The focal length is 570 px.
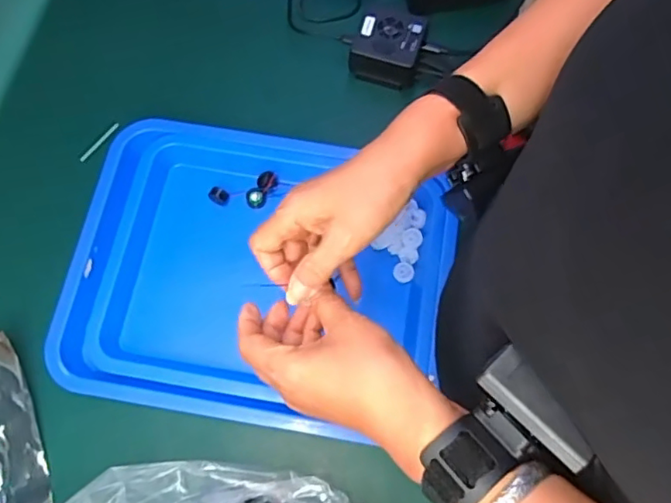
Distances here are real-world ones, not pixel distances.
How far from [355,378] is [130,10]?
0.617 metres

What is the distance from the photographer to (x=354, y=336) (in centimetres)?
33.9

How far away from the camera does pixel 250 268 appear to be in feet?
2.000

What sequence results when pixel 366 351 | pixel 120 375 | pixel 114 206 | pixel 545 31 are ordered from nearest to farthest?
pixel 366 351 → pixel 545 31 → pixel 120 375 → pixel 114 206

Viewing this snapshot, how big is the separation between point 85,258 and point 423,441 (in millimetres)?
437

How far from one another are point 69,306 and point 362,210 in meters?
0.369

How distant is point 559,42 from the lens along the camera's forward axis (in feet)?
1.209

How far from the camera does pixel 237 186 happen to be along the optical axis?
63.1 centimetres

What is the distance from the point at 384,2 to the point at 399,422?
0.585 metres

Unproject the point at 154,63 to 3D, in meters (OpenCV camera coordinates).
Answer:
(-0.225, -0.234, 0.709)

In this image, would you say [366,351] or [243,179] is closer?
[366,351]

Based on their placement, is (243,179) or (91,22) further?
(91,22)

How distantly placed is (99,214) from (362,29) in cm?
36.3

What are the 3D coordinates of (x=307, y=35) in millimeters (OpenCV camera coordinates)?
(-34, -268, 708)

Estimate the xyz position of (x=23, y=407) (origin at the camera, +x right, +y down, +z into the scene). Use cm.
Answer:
(-30.4, 15.2, 55.7)

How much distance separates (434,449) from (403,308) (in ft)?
1.009

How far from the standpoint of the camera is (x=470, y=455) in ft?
0.934

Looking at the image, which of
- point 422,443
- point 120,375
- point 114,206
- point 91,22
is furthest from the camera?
point 91,22

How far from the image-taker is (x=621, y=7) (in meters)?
0.291

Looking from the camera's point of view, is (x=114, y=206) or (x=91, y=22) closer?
(x=114, y=206)

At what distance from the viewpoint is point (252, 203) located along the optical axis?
0.628 metres

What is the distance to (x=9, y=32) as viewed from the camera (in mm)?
765

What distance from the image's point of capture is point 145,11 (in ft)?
2.386
